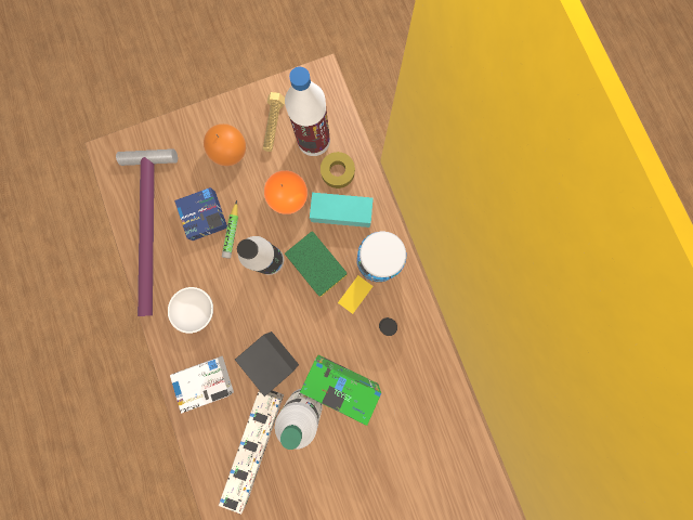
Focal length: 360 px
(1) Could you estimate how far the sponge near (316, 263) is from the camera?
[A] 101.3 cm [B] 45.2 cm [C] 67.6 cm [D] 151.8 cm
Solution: C
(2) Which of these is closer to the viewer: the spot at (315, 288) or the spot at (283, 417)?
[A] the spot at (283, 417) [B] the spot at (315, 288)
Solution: A
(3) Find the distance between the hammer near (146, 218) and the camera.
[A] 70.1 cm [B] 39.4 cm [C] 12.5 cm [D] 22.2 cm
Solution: A
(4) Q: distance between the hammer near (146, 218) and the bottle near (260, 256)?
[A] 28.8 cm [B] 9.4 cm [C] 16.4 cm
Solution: A
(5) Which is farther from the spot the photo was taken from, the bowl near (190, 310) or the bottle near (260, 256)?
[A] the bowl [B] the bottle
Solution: A
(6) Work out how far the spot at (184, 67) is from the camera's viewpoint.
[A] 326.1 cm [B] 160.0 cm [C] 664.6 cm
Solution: B
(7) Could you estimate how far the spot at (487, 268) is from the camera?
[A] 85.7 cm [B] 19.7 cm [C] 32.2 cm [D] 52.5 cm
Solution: A
